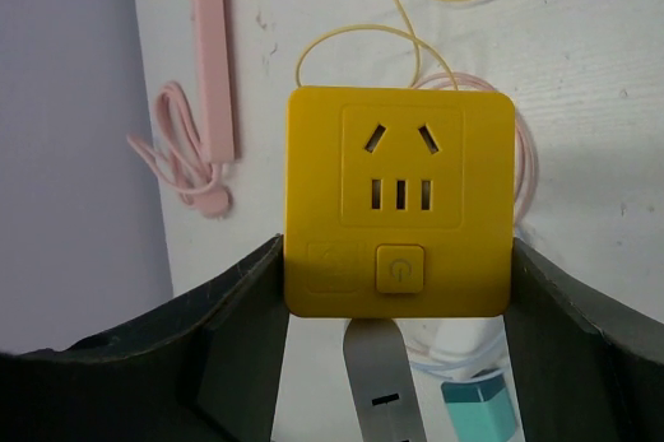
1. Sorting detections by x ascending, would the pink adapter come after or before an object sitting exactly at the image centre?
Before
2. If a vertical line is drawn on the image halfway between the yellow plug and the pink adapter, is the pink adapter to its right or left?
Left
